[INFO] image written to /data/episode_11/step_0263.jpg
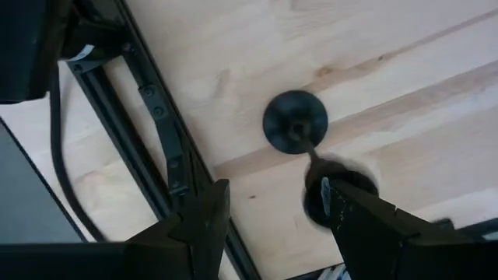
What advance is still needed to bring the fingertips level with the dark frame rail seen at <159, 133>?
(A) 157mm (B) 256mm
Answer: A
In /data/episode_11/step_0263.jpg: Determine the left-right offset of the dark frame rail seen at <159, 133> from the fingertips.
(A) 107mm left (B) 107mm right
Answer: A
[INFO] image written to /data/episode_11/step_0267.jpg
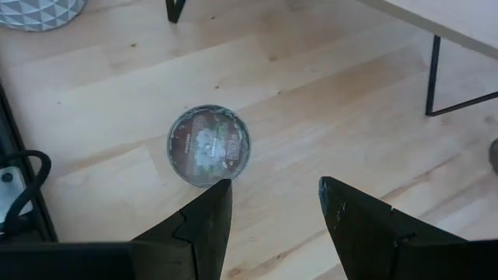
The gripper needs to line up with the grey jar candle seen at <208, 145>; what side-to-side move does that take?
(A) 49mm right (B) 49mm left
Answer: B
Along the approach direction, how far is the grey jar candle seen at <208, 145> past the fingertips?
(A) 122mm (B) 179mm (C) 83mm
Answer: A
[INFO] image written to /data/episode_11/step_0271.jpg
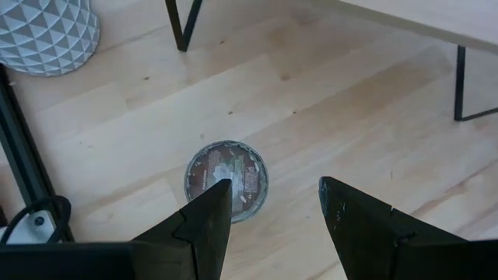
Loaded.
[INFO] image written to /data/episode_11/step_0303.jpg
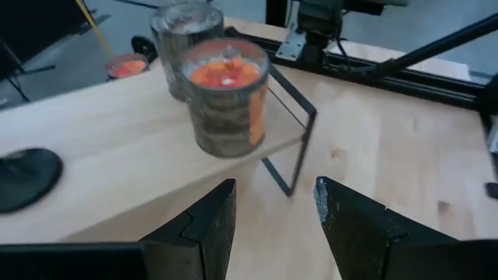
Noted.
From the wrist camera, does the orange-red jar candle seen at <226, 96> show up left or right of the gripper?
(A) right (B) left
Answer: B
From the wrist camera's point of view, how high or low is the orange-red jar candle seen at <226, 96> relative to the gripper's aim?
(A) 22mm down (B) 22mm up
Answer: B
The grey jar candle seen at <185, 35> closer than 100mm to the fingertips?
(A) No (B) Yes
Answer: A
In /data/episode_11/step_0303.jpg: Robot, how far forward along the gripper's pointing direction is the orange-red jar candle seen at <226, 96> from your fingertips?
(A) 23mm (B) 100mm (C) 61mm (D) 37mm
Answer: B
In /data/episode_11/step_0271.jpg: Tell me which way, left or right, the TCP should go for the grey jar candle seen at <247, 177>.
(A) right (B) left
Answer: B
